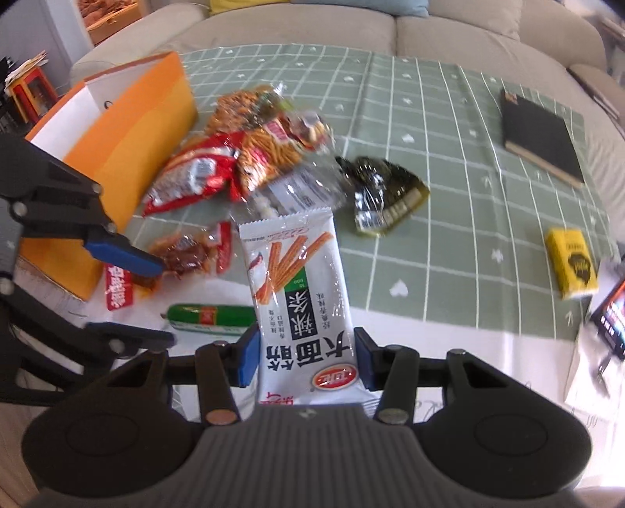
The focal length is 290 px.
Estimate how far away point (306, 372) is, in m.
0.126
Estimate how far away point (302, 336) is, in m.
0.135
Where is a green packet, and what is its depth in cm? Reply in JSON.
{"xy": [218, 320], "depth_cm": 19.7}
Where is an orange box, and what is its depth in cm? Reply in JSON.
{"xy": [118, 126], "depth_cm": 22.3}
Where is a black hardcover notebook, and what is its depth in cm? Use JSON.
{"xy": [534, 133], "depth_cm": 30.6}
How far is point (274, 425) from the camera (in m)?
0.051
